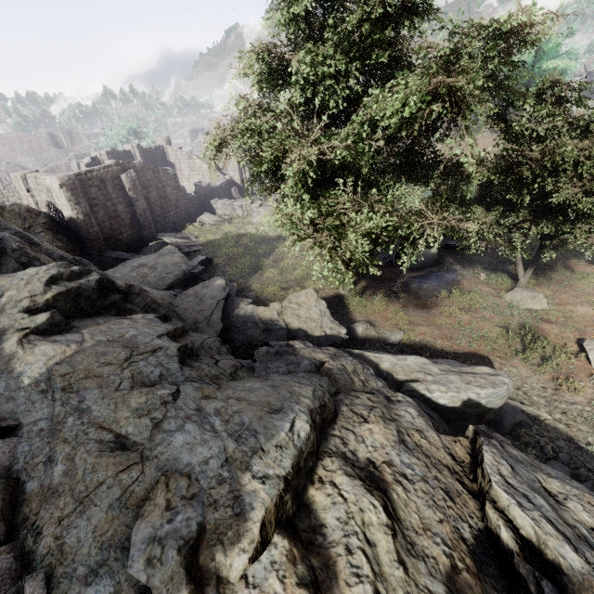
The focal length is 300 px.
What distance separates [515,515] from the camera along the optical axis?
13.6 ft

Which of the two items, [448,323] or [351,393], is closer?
[351,393]

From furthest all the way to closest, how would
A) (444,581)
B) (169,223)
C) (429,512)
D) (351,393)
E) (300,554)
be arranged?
1. (169,223)
2. (351,393)
3. (429,512)
4. (444,581)
5. (300,554)

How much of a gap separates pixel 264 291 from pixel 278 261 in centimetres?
444

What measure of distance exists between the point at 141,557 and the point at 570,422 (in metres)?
11.7

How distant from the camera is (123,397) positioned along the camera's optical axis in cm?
471

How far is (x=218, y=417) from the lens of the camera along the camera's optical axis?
14.9 ft

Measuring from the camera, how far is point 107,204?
2472 cm

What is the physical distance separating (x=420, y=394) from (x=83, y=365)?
768 centimetres

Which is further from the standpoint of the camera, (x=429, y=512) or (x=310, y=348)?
(x=310, y=348)

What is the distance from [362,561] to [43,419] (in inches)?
193

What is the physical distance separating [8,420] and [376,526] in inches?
217

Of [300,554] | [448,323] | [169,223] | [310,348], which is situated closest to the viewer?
[300,554]

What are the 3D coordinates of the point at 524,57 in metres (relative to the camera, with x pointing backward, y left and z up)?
(-40.78, -31.29, 32.94)

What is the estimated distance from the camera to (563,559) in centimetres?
370

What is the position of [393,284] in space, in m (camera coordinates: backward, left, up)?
(-17.05, -5.57, 0.72)

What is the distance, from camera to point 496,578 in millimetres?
3752

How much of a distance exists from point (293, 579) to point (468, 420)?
25.1ft

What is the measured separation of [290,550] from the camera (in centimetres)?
329

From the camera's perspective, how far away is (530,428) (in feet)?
29.7

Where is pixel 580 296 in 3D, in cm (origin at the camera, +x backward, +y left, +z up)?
(-1391, -1328, 2)

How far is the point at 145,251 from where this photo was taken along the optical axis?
2589cm

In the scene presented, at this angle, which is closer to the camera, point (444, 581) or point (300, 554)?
point (300, 554)
